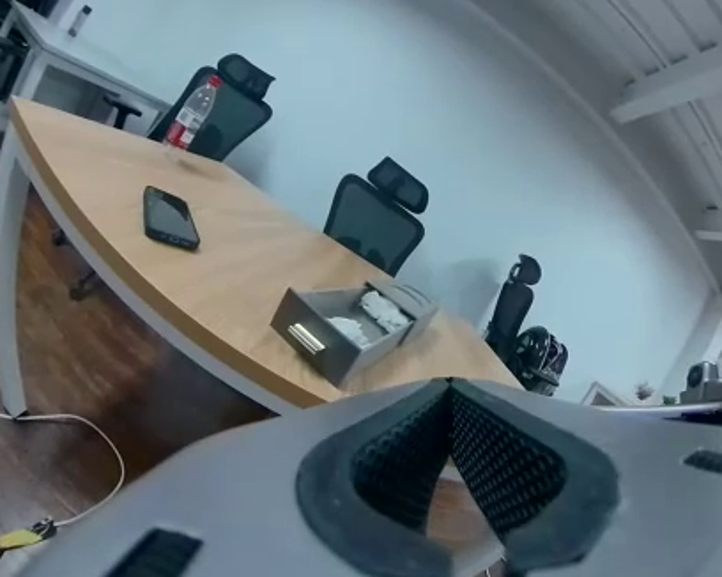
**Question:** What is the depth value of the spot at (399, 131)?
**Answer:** The spot at (399, 131) sits about 158.7 cm away.

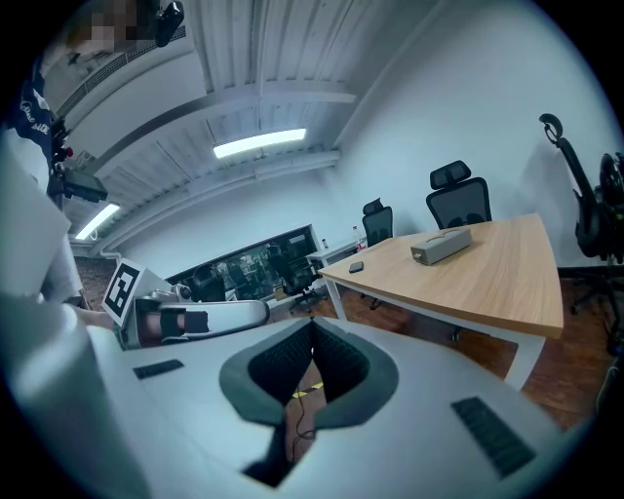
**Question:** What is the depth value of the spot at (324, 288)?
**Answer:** The spot at (324, 288) sits about 291.2 cm away.

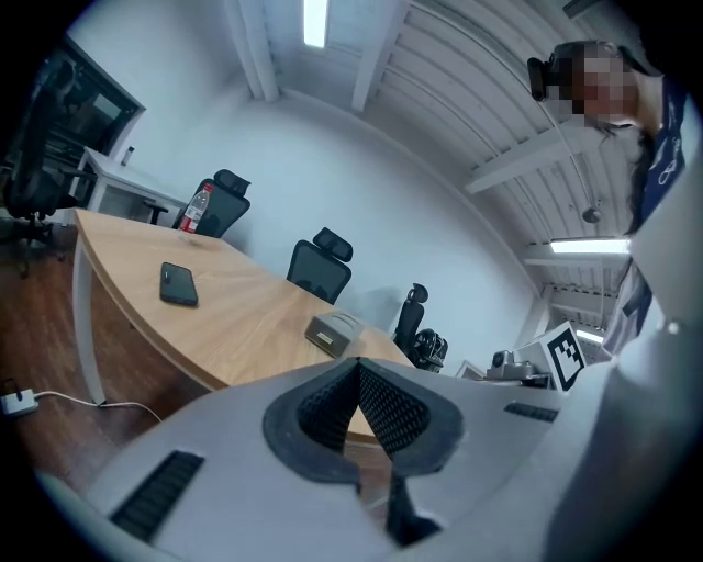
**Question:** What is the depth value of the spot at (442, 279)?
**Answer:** The spot at (442, 279) sits about 196.5 cm away.

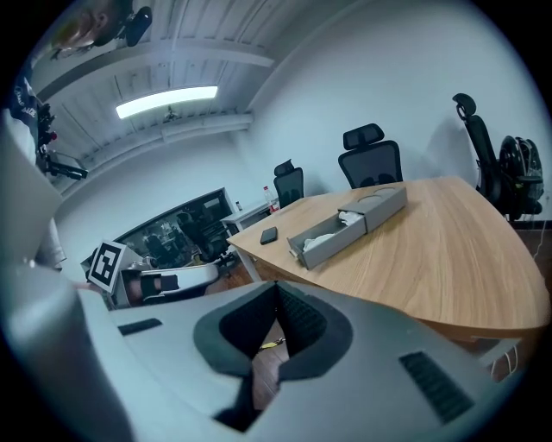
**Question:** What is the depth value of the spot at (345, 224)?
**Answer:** The spot at (345, 224) sits about 40.5 cm away.

